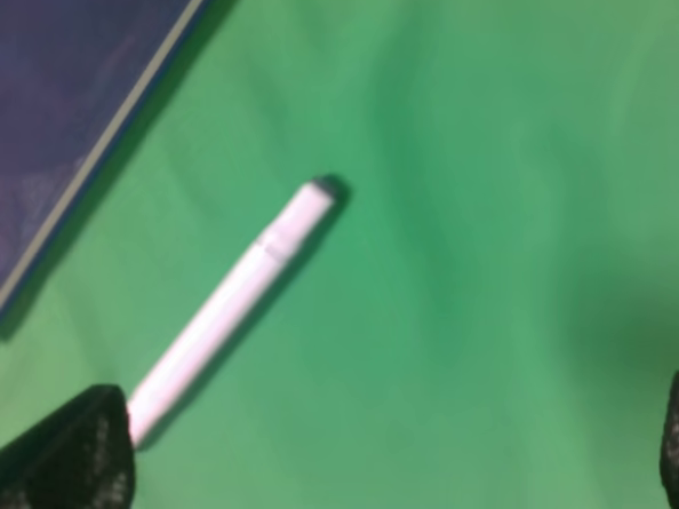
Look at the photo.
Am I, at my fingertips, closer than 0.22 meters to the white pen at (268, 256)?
yes
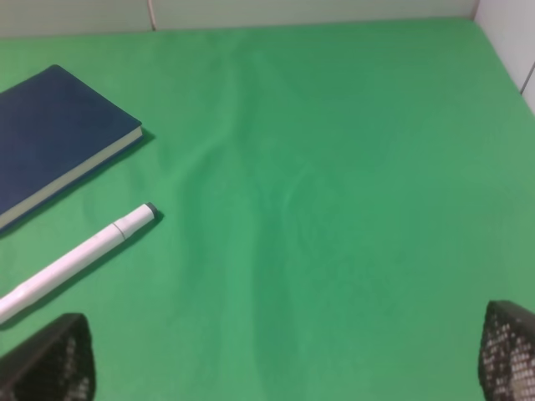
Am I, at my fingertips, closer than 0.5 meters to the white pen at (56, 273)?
yes
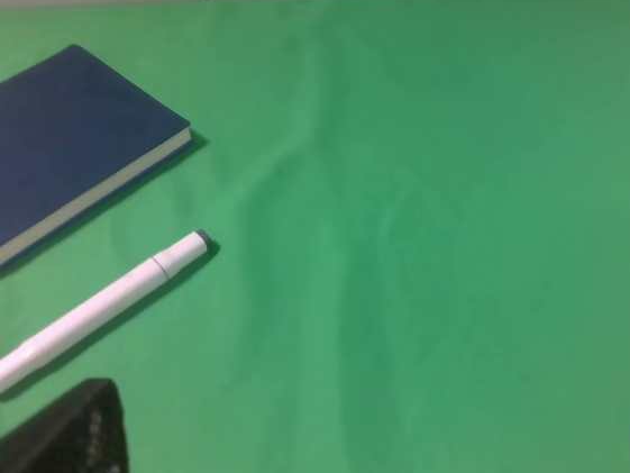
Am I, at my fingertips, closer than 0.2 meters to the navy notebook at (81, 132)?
no
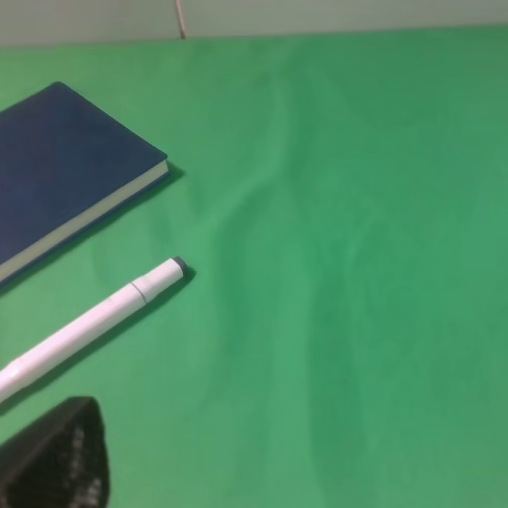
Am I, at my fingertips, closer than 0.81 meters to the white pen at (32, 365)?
yes
